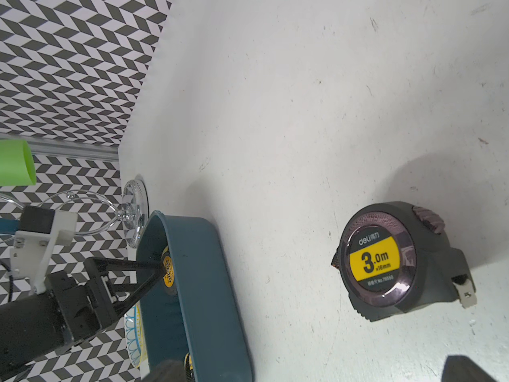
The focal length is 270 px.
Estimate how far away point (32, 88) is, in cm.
54.5
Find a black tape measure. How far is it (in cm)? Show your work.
Pixel: (403, 270)
Opposite edges: (336, 268), (459, 250)
Span in the image = √((459 - 336)² + (268 - 250)²) = 124 px
Real span ≈ 6.3 cm
Depth = focal length × real span / span in the image = 270 × 6.3 / 124 = 13.7 cm
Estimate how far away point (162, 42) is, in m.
0.465
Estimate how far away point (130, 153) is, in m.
0.631
